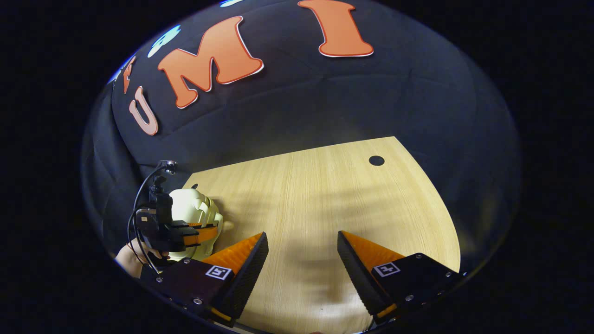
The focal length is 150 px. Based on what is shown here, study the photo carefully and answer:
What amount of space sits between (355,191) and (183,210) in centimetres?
52.2

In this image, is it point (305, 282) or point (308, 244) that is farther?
point (308, 244)

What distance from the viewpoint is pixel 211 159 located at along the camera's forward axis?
636 mm

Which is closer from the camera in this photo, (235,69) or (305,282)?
(305,282)

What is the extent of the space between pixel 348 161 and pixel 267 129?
0.319 metres

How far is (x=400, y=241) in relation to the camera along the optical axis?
263 millimetres

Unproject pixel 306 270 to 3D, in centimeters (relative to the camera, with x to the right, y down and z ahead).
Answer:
(1.9, 26.5, 28.0)

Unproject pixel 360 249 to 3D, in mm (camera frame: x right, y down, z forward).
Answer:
(52, 73, 100)

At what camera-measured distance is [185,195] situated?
0.376m

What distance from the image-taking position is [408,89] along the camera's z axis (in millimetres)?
334

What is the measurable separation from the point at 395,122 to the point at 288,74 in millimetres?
431

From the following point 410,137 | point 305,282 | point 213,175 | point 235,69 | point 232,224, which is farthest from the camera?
point 213,175

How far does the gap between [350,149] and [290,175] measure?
0.837ft

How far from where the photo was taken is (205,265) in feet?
0.218

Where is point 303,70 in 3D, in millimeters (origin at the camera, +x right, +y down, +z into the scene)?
(15, -321, 332)

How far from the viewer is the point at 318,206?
41.5 centimetres

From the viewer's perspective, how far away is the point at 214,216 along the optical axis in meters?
0.416

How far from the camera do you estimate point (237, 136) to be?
53.3cm

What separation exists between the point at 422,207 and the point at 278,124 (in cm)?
55.3

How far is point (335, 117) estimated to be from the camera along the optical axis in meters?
0.469

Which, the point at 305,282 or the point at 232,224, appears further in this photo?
the point at 232,224

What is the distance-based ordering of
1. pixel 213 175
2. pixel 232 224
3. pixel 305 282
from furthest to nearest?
pixel 213 175 > pixel 232 224 > pixel 305 282

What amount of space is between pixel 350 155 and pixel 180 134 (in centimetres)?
72.1
